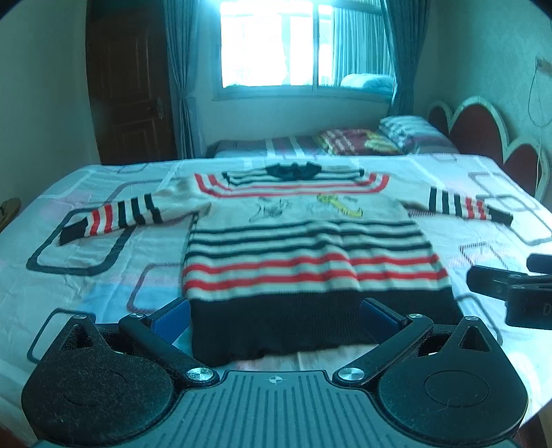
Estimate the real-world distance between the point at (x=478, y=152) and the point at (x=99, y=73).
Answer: 3.20 metres
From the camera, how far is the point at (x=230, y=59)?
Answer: 1.76 metres
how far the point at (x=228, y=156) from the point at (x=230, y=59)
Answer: 0.96 metres
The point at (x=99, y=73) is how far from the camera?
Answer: 1.52 metres
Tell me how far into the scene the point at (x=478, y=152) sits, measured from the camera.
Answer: 1.39 metres
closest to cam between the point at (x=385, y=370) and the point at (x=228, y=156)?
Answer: The point at (x=385, y=370)
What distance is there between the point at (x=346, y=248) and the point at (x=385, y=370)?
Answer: 0.35 metres
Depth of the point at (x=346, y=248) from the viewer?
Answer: 0.41 metres
